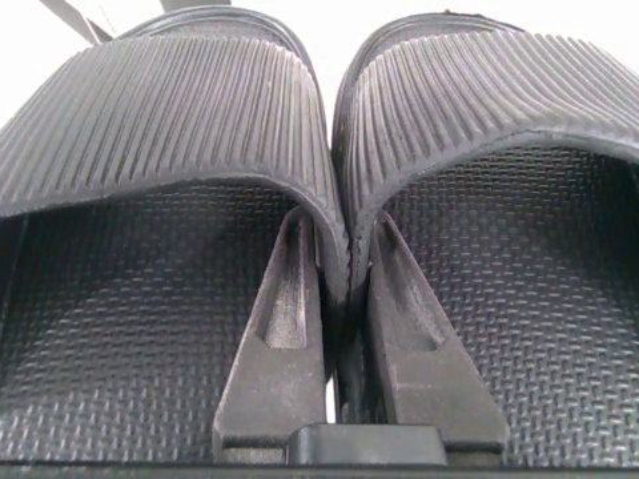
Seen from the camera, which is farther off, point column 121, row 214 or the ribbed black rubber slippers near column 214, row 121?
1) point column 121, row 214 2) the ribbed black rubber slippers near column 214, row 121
1
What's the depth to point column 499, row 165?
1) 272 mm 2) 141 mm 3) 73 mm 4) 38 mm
2
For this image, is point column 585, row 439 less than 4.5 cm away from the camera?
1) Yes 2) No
2
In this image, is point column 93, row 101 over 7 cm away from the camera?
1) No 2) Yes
2
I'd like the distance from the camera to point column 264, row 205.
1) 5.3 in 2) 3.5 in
1
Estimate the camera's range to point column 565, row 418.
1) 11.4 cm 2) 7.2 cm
1
